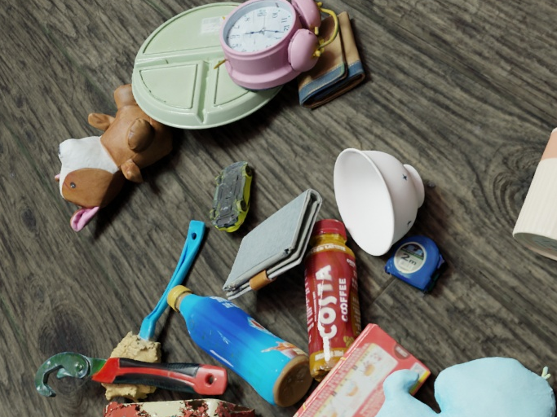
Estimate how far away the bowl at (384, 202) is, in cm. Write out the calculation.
Edges: (378, 150), (378, 256)
Physical span ≈ 11.3 cm
Span in the image = 256 - 150 = 106 px
Focal length ≈ 750 px
Depth = focal length · physical span / span in the image = 750 · 11.3 / 106 = 80.0 cm
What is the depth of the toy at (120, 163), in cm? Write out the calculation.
Edges: (70, 223), (170, 129)
Physical span ≈ 19.6 cm
Span in the image = √((170 - 70)² + (223 - 129)²) = 137 px
Depth = focal length · physical span / span in the image = 750 · 19.6 / 137 = 107.3 cm
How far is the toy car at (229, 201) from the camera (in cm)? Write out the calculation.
Edges: (240, 161), (227, 232)
Physical span ≈ 9.3 cm
Span in the image = √((240 - 227)² + (232 - 161)²) = 72 px
Depth = focal length · physical span / span in the image = 750 · 9.3 / 72 = 96.9 cm
